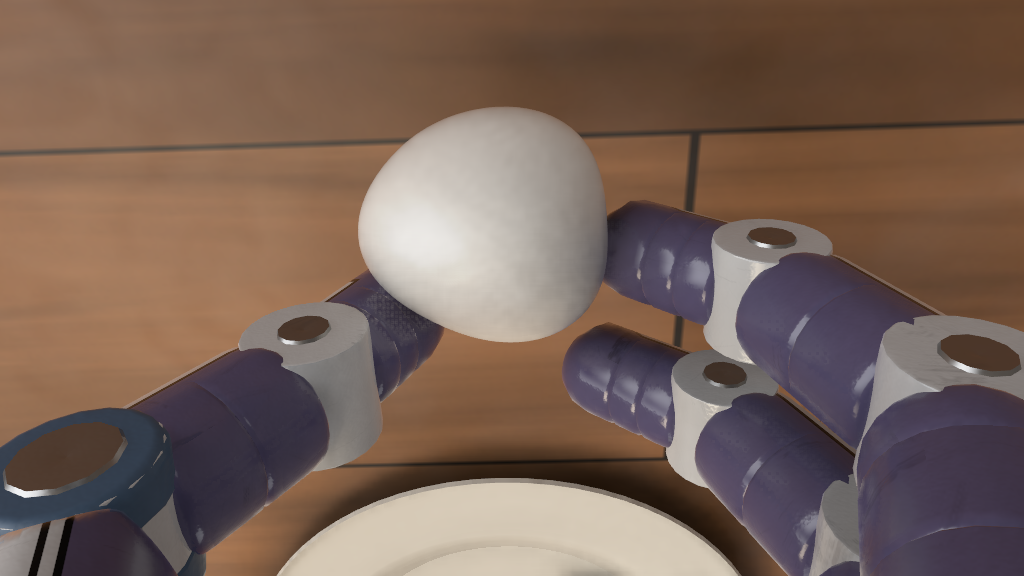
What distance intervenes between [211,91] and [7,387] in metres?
0.112

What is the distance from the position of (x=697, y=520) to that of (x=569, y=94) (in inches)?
5.57

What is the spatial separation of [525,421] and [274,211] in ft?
0.299

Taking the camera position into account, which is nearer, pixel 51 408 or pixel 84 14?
pixel 84 14

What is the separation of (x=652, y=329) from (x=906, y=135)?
0.252 ft

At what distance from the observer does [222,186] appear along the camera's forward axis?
0.586ft

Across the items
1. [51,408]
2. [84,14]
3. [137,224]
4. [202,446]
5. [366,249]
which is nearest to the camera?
[202,446]

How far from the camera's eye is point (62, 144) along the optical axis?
174 millimetres

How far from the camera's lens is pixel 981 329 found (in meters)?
0.078

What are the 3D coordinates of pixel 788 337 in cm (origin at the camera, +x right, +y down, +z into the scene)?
(3.4, 0.6, 8.9)

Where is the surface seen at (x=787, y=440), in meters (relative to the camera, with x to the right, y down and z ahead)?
(0.037, 0.021, 0.099)

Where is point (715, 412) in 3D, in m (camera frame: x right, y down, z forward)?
(0.030, 0.018, 0.107)

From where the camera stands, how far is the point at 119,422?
0.085m

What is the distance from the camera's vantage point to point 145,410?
8.8 cm

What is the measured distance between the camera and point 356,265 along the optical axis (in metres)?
0.189

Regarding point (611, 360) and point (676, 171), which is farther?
point (676, 171)

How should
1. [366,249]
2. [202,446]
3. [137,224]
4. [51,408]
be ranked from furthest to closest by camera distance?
[51,408] > [137,224] > [366,249] > [202,446]

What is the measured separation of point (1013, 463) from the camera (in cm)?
5.8

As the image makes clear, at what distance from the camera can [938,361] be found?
73 millimetres

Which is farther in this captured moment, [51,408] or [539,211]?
[51,408]

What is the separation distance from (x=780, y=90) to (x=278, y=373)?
129mm

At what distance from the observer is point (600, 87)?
0.167 meters

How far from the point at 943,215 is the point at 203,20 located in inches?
7.14
